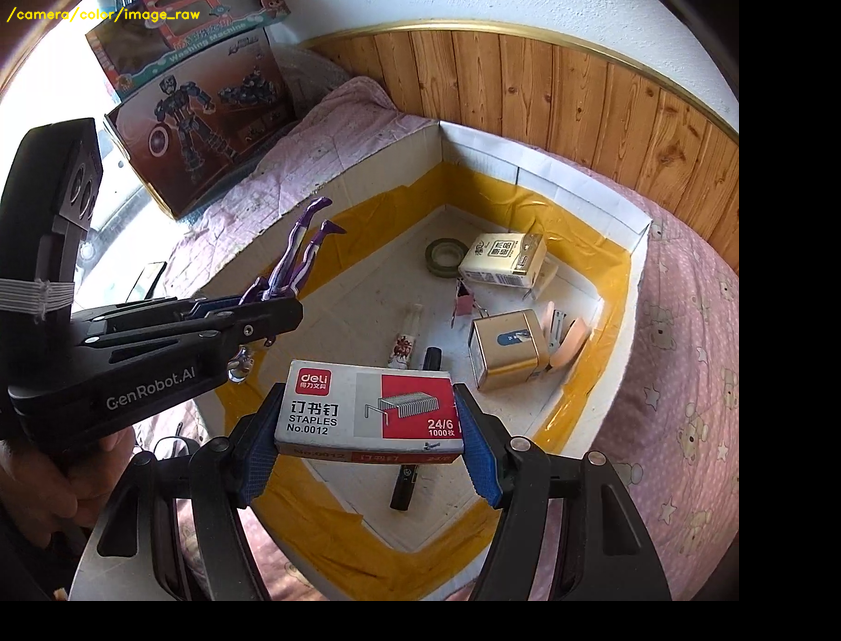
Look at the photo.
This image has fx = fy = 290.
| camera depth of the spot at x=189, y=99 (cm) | 39 |
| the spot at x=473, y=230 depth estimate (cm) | 30 |
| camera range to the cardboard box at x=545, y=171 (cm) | 18 |
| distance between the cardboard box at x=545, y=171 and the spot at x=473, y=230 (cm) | 12 |
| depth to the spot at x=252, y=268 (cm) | 19 |
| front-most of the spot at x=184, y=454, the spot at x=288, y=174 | spot at x=184, y=454 |
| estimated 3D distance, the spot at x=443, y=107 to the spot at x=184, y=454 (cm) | 71 |
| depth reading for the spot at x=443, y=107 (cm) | 46 |
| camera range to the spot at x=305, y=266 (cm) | 16 |
